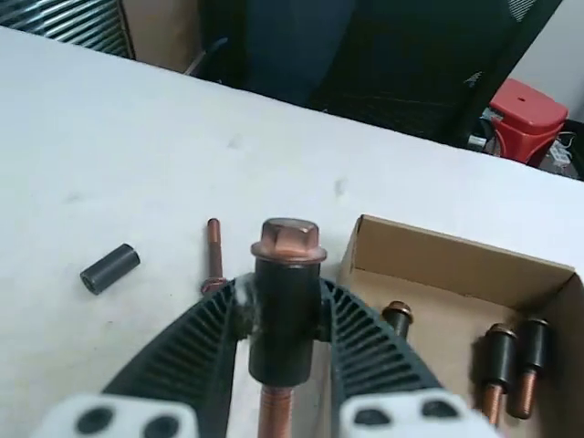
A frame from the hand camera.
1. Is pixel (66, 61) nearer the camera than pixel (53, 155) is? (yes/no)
no
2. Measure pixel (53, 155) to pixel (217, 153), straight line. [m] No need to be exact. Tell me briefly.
They're about 0.14 m apart.
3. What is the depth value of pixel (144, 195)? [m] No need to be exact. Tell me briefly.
Roughly 0.35 m.
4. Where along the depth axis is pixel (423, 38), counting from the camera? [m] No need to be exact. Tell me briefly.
About 0.56 m from the camera.
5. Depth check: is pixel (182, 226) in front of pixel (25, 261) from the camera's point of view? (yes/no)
no
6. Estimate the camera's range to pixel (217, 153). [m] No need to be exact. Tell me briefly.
Approximately 0.41 m.
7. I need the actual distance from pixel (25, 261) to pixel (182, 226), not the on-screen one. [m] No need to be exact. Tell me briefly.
0.11 m
